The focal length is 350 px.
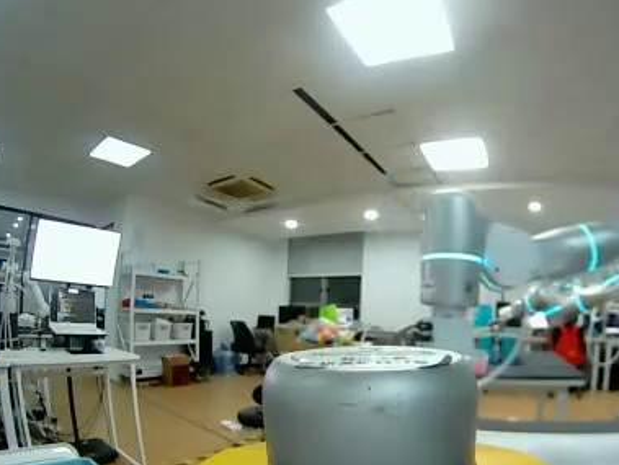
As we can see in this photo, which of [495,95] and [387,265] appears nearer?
[495,95]

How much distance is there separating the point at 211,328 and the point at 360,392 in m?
5.520

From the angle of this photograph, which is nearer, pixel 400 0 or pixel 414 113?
pixel 400 0

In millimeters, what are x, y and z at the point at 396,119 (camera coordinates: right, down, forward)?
(689, -981, 2784)

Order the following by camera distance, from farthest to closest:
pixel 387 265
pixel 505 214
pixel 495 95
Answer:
1. pixel 387 265
2. pixel 505 214
3. pixel 495 95

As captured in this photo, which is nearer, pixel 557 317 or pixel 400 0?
pixel 557 317

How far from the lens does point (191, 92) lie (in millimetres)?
2503

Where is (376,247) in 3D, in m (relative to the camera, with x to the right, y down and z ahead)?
(1.057, 0.228, 5.418)

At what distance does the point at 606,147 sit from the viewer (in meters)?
2.316

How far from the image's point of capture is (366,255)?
546.9 centimetres

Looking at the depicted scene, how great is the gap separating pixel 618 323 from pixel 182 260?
21.049 feet

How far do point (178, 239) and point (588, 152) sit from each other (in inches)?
210.41

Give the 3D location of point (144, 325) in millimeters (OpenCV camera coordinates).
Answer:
(-2210, 1090, 4067)

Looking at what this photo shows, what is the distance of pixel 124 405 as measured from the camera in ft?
9.268

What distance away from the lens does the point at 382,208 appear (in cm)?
475.0

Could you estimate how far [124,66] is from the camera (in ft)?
6.888

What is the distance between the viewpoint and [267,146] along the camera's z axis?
3380 mm

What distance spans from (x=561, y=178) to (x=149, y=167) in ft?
15.526

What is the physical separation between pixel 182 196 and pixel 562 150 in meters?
4.725

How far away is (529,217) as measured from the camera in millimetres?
4243

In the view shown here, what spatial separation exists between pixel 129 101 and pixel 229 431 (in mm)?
2878

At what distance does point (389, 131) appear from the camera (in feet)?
9.744

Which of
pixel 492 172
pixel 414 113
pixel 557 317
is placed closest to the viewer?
pixel 557 317
